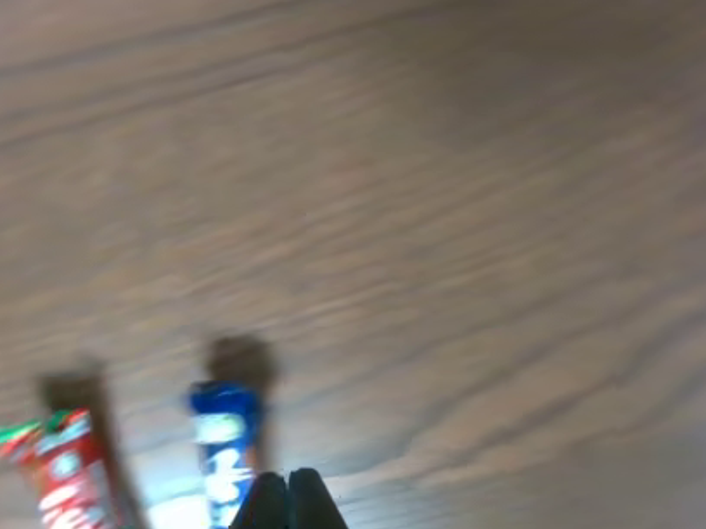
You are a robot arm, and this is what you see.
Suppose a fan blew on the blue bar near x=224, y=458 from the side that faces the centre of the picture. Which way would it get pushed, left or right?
left
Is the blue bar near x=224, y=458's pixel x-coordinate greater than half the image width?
no
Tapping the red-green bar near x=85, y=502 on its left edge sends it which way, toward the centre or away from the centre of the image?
toward the centre
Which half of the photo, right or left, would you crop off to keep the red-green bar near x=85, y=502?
right
